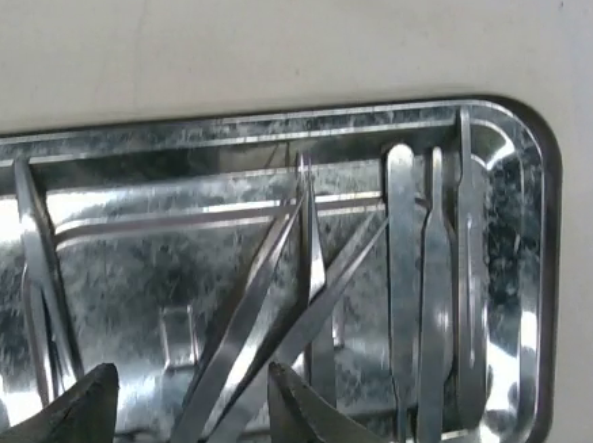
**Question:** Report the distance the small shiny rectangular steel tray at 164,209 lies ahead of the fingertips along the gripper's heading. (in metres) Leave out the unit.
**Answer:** 0.073

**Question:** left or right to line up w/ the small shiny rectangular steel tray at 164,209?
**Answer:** left

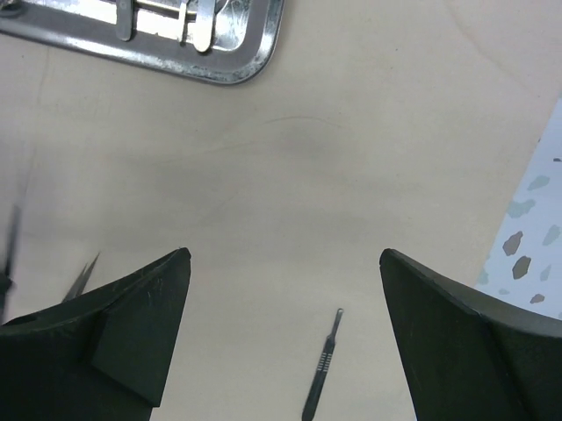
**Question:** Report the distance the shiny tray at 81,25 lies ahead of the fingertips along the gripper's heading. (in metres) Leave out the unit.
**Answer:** 0.157

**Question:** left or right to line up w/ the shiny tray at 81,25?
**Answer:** left

